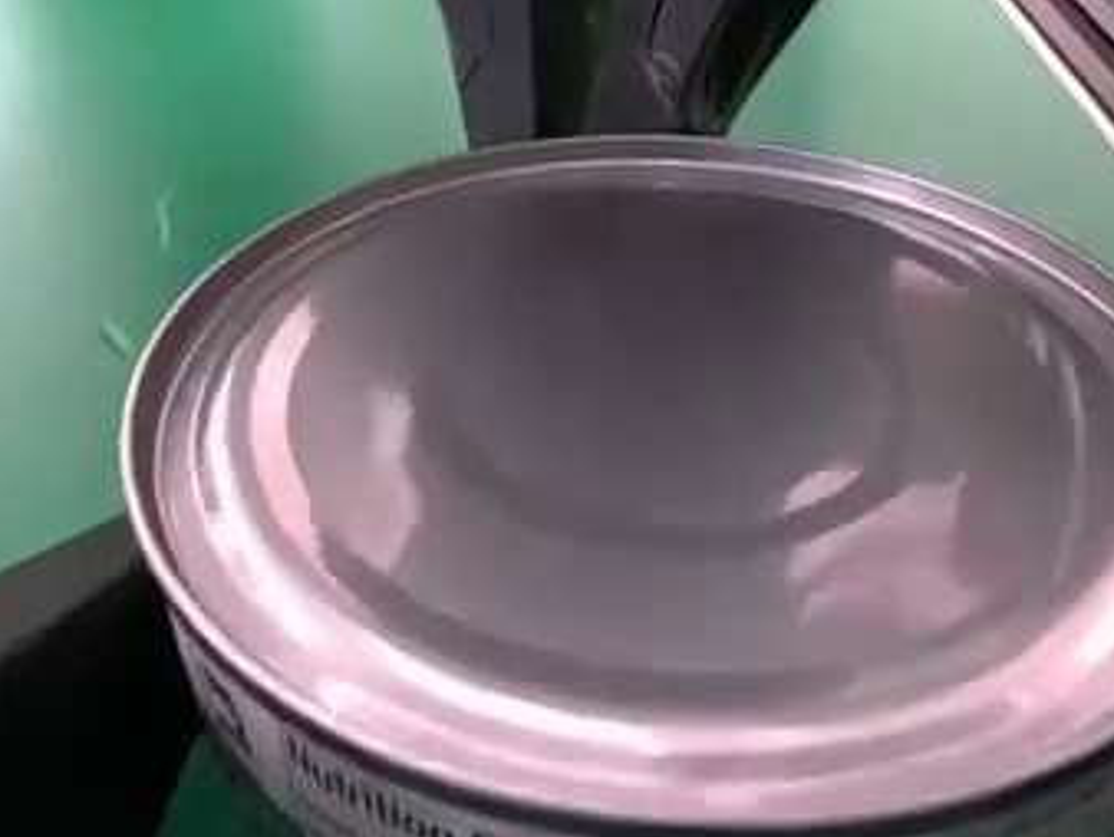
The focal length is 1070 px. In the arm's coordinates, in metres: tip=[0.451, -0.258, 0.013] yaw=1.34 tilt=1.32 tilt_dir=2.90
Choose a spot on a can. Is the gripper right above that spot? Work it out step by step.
Can: at (697, 505)
Where the gripper would land: (655, 523)
Offset right in the image ≈ -0.001 m
Offset up in the image ≈ -0.026 m
Image right, in the arm's axes = (cos(yaw), sin(yaw)) = (cos(1.34), sin(1.34)) = (0.229, 0.973)
Image up, in the arm's axes = (-sin(yaw), cos(yaw)) = (-0.973, 0.229)
Move = offset right × image right + offset up × image up = -0.001 × (0.229, 0.973) + (-0.026) × (-0.973, 0.229) = (0.025, -0.007) m
Target = tip + move = (0.451, -0.258) + (0.025, -0.007) = (0.476, -0.265) m
Length of the move = √(0.025² + (-0.007)²) = 0.026 m
Lined up (within 0.02 m)? 0.026 ≥ 0.02, so no
